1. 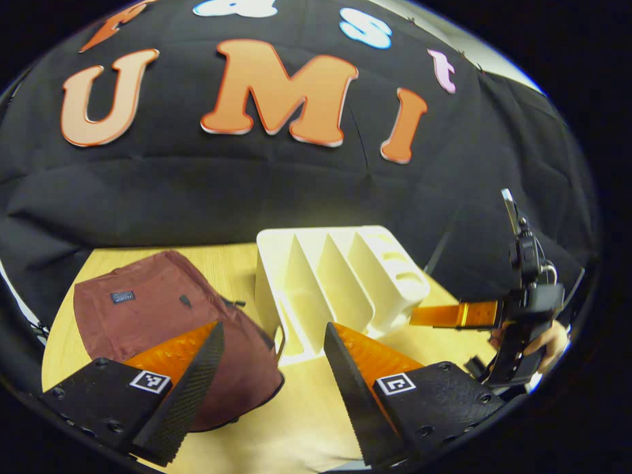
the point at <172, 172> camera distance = 0.424 meters
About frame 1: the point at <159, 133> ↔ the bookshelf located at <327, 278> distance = 0.553 meters
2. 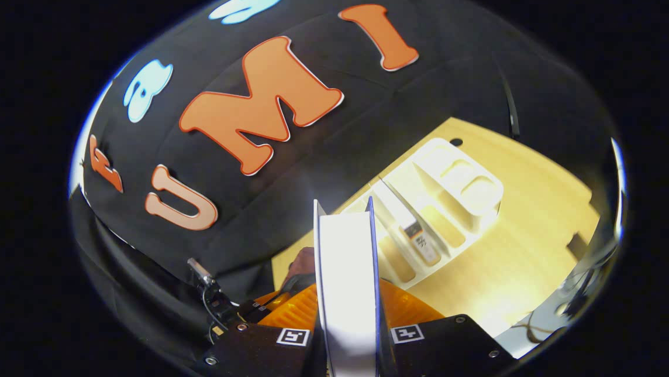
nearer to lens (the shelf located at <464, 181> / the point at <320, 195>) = The shelf located at <464, 181>
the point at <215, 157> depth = 0.437 meters
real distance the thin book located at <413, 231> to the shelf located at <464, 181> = 0.199 meters
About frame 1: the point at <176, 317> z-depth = 0.317 meters
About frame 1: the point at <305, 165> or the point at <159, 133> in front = The point at <159, 133>
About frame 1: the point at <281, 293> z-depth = 0.528 meters
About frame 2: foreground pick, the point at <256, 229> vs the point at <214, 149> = The point at <214, 149>
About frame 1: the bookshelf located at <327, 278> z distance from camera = 0.501 meters
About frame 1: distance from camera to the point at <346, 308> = 0.433 meters
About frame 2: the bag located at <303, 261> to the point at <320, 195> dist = 0.268 meters
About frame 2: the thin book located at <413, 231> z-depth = 0.308 meters
